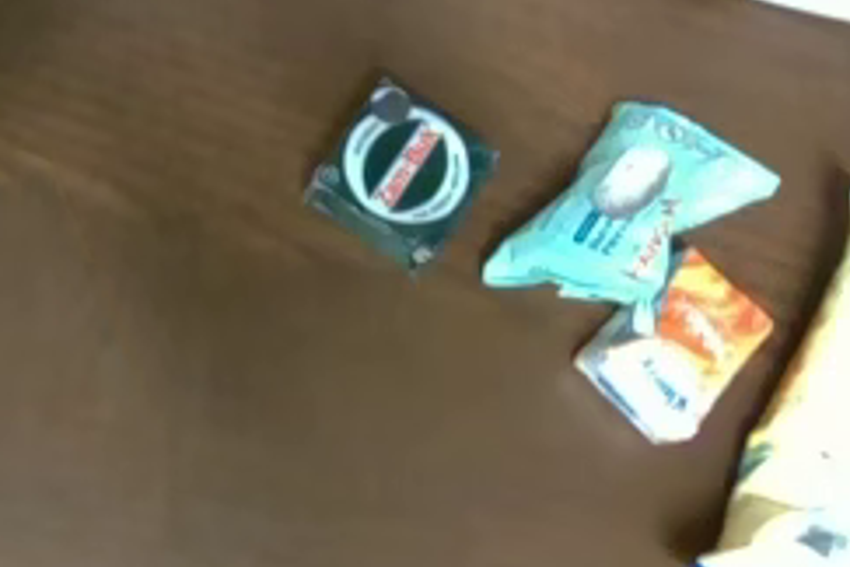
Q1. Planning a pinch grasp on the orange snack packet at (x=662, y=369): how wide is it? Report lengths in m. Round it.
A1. About 0.05 metres.

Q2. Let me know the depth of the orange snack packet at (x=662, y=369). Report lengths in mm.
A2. About 481 millimetres.

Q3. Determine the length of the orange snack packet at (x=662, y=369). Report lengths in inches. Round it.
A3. About 3 inches.

